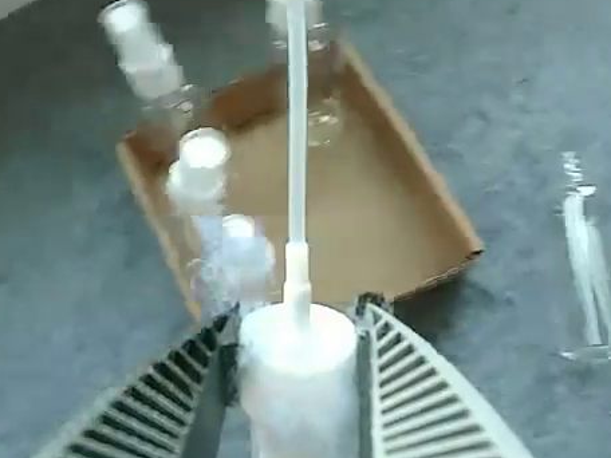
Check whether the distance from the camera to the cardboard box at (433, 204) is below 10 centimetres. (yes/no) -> no
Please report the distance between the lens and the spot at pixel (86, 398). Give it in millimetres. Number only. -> 344
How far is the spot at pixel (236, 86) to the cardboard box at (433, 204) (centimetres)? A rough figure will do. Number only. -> 13
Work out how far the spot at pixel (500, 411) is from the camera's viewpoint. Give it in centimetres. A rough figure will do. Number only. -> 33
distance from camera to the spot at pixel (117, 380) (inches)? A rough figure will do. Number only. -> 14
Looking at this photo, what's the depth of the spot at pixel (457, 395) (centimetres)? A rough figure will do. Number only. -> 10
